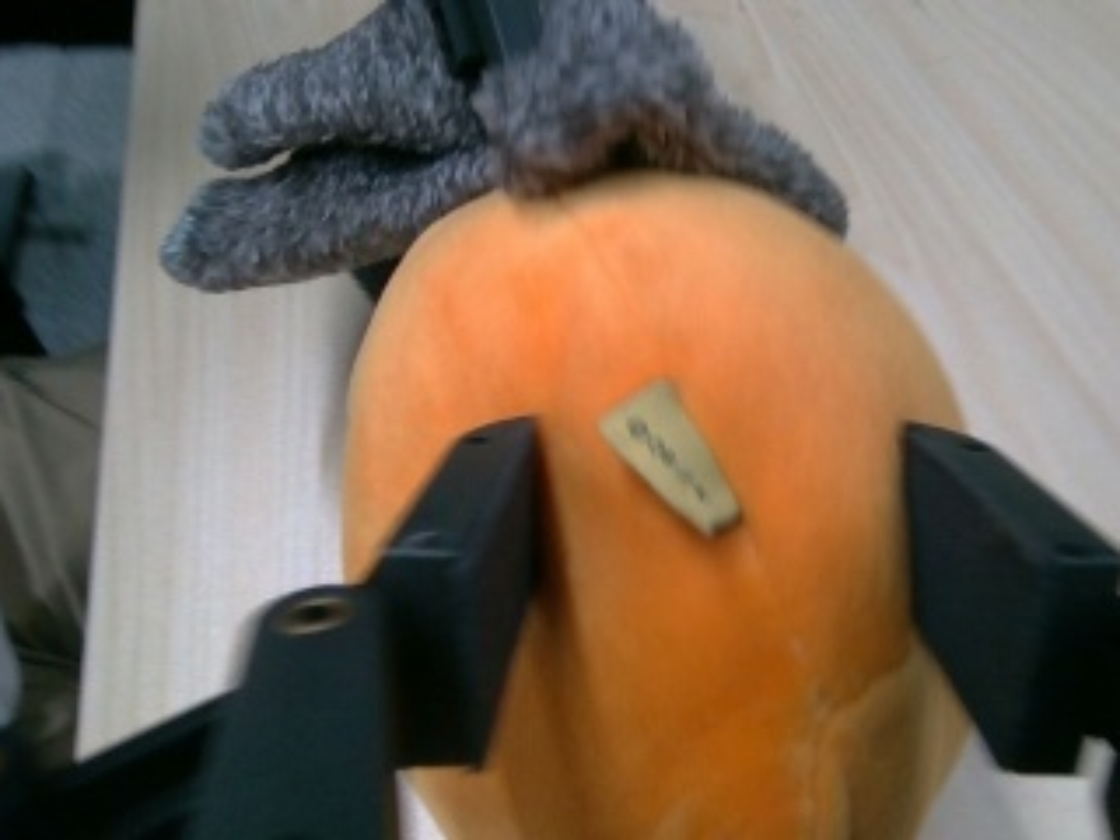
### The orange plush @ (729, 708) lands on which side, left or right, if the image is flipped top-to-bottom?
right

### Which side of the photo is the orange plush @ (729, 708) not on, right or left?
left

